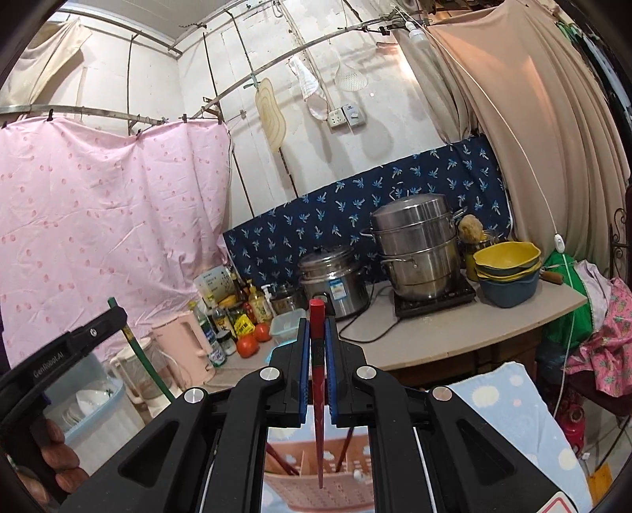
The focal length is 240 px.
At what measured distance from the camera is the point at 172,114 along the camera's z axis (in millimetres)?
1141

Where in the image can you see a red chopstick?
(318, 394)

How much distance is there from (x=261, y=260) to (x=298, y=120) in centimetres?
79.5

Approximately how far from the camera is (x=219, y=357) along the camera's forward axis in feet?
2.800

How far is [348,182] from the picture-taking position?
3.461 feet

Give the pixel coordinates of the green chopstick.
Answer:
(145, 362)

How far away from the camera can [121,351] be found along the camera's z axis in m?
0.541

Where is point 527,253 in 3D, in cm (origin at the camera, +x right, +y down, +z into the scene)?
(65.9, -3.8, 55.8)

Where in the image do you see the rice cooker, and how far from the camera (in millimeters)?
(334,282), 893 millimeters

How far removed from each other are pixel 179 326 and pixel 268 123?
930mm

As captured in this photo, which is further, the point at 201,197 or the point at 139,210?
the point at 201,197

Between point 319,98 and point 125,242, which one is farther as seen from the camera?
point 319,98

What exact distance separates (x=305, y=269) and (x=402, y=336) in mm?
445

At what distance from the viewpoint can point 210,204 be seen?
1190 mm

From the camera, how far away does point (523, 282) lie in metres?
0.506

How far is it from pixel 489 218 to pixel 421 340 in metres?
0.630

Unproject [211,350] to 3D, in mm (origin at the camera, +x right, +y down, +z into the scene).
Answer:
(-343, 275, 702)

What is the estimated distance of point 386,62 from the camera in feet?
3.066

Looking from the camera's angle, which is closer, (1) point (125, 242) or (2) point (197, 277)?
(1) point (125, 242)

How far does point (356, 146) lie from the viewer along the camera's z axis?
3.647ft
